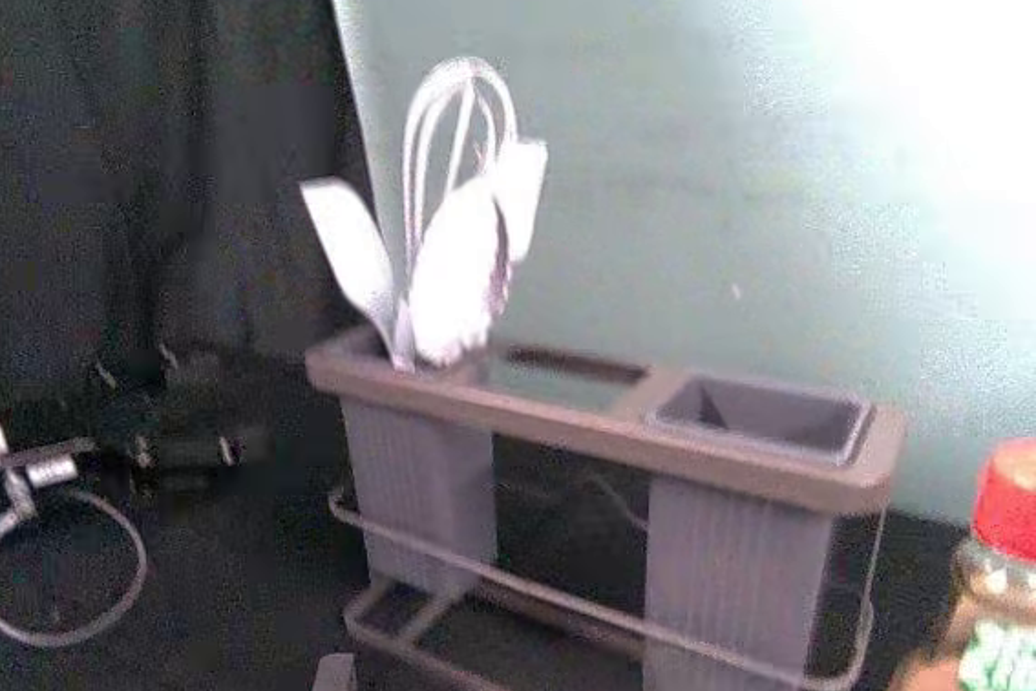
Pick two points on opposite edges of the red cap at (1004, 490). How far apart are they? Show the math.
Actual size ≈ 3.3 cm
Edges: (1004, 443), (1004, 552)
Size in pixels = 552 - 443 = 109 px
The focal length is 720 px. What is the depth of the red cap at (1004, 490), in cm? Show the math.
Distance = focal length × actual size / size in pixels = 720 × 3.3 / 109 = 21.8 cm
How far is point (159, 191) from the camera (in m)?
0.84
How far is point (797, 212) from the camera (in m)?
0.70
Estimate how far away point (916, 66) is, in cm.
60.4
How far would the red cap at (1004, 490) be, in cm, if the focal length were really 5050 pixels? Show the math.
Distance = focal length × actual size / size in pixels = 5050 × 3.3 / 109 = 152.9 cm
